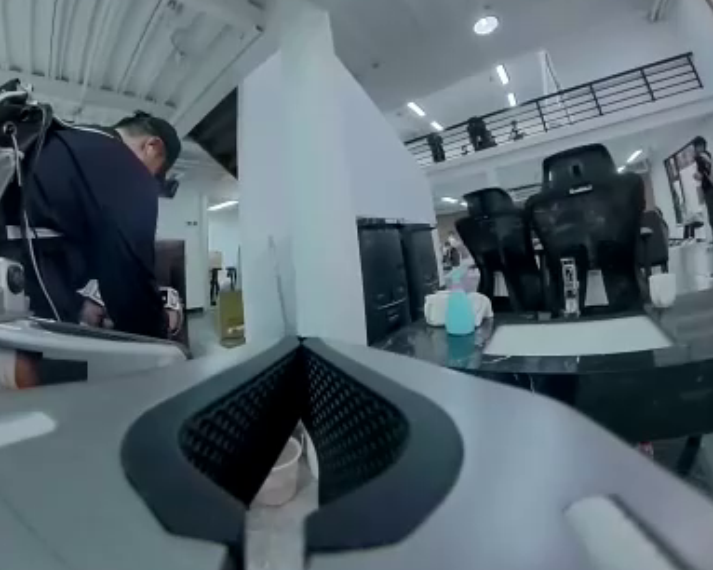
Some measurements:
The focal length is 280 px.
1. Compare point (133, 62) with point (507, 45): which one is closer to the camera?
point (133, 62)
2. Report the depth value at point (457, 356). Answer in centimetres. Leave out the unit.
69
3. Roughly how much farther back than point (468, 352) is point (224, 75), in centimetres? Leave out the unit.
96
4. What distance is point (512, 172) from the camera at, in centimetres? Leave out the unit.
557
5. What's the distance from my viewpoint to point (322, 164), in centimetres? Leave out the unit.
120
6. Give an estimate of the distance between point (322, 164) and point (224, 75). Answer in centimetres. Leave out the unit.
149
